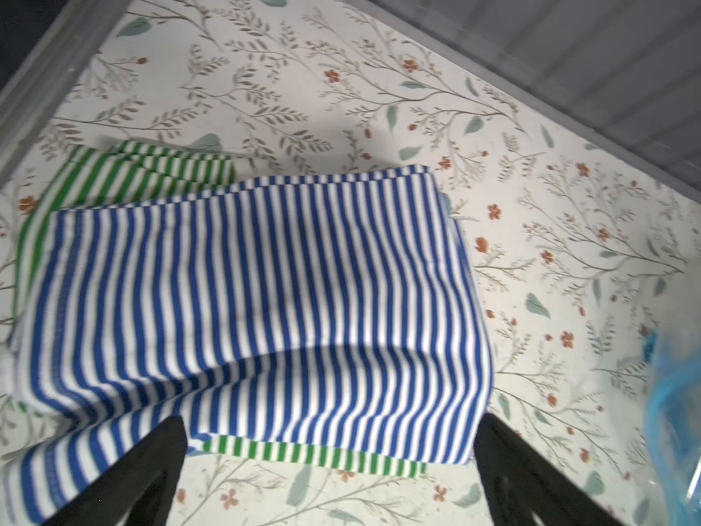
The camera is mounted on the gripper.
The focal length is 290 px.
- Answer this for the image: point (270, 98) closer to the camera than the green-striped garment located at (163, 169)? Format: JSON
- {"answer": false}
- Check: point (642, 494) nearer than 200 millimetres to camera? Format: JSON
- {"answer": false}
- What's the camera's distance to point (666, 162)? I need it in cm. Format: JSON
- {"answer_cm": 43.9}
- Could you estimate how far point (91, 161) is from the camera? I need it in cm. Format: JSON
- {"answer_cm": 18.8}
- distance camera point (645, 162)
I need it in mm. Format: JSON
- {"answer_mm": 426}
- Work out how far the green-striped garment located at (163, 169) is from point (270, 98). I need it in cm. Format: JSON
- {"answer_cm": 11.7}
